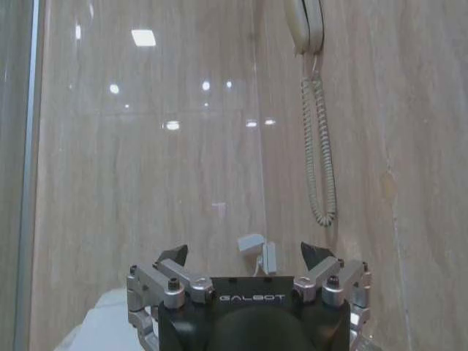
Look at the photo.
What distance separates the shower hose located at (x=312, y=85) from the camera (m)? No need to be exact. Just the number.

0.49

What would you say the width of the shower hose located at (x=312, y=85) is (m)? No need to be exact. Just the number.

0.04

